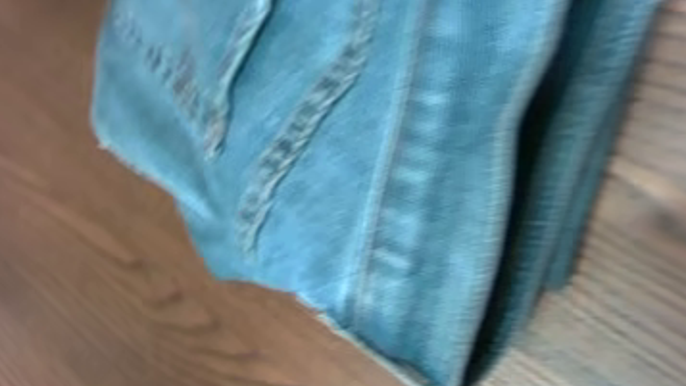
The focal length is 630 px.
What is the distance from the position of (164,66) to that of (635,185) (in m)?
0.190

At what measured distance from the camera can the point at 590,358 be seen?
0.219 meters

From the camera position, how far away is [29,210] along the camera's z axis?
44.1cm

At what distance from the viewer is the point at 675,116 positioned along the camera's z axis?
0.195 m

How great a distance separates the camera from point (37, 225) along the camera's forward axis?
17.25 inches

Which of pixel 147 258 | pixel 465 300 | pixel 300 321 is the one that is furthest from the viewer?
pixel 147 258

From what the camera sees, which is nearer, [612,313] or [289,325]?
[612,313]

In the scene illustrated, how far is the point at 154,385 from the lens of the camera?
0.380 m

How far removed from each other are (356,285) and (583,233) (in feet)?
0.272

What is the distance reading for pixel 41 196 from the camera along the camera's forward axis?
43.0 centimetres

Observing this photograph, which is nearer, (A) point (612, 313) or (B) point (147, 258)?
(A) point (612, 313)

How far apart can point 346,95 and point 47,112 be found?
284 mm

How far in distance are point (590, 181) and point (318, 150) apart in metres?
0.092

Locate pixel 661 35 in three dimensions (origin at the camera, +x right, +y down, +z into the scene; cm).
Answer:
(10.2, -5.0, 19.6)

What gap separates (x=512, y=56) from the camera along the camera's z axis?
0.170 metres

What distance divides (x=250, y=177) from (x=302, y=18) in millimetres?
59

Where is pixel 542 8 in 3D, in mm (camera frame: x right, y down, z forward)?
(53, -48, 164)

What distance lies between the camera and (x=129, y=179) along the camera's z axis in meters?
0.370

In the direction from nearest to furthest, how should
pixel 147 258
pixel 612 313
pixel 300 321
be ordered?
pixel 612 313, pixel 300 321, pixel 147 258

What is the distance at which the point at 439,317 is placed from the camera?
0.648 ft

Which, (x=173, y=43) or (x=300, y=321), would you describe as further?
(x=300, y=321)

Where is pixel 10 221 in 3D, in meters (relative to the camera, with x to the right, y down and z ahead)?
(-0.237, 0.021, 0.459)

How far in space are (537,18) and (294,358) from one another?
8.11 inches
